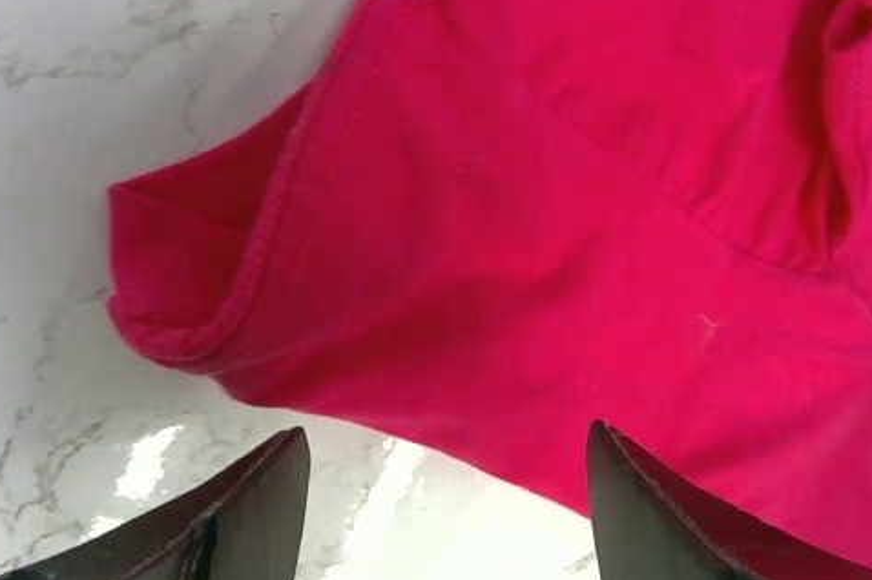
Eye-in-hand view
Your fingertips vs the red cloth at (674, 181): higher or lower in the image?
lower
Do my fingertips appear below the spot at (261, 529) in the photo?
no
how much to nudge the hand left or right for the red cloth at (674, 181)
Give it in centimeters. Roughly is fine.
right by 7 centimeters
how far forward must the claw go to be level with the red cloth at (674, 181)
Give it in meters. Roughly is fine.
approx. 0.09 meters
